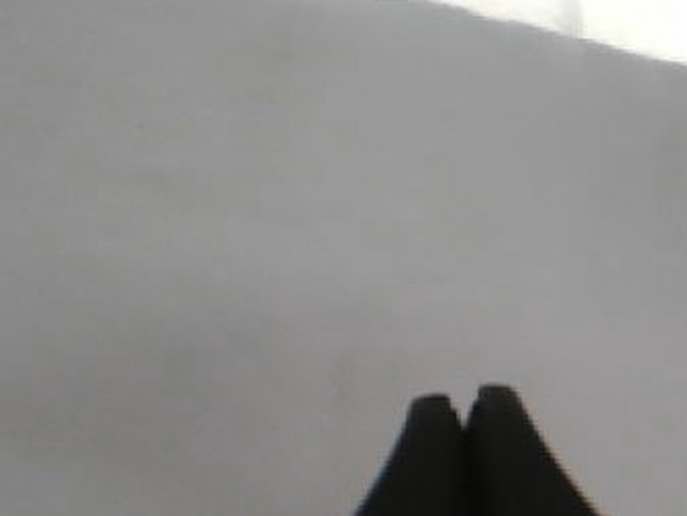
Query: Distance from camera to pixel (663, 376): does it exceed 120 millimeters?
Result: yes
Query: What distance separates the whiteboard near (111, 178) from pixel (153, 488), in millimetres? Number only.
Result: 60
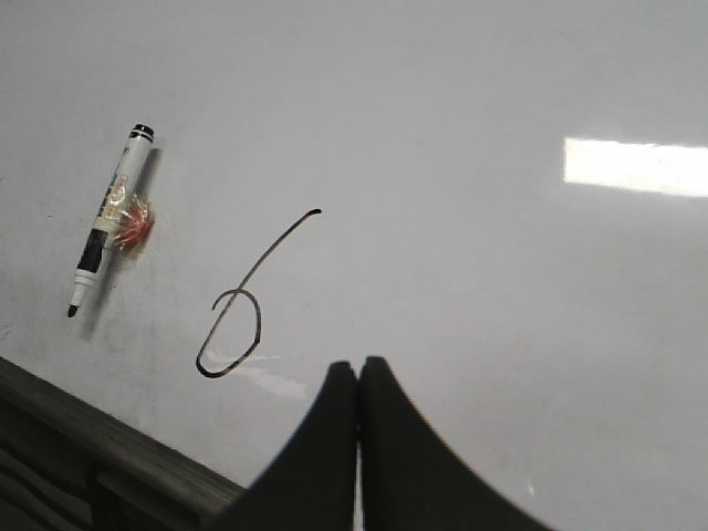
Query: Distance from camera to pixel (568, 342): does it exceed 200 millimeters?
Result: yes
Query: What distance separates the marker near (106, 221) from pixel (326, 99), in millimetres? Number only.
Result: 170
